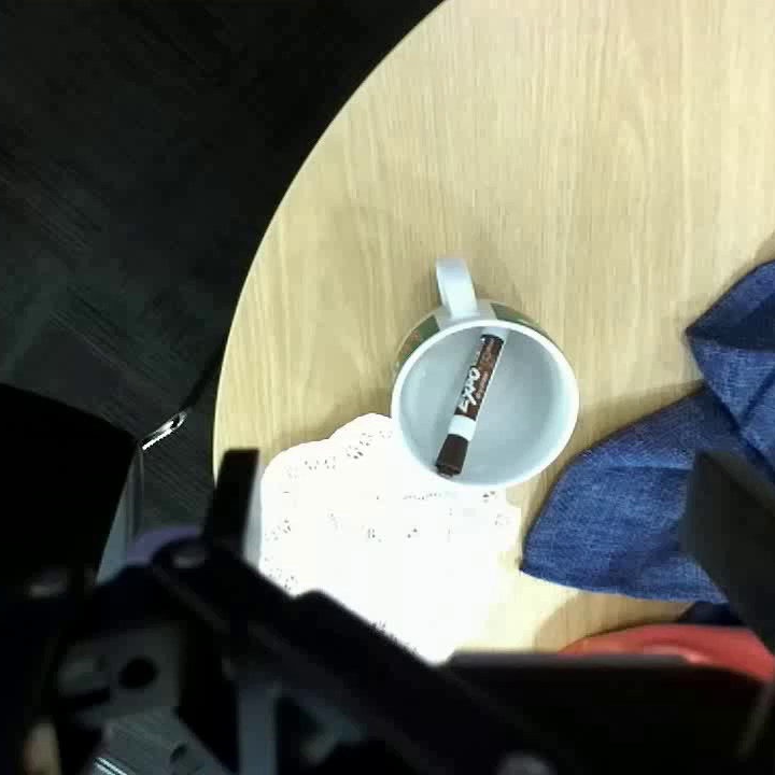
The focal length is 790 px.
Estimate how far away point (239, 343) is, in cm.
58.5
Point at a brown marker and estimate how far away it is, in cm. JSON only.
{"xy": [491, 342], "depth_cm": 53.4}
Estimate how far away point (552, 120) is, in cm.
52.2
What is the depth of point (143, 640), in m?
0.11
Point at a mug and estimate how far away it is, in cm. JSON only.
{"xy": [529, 412], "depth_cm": 55.9}
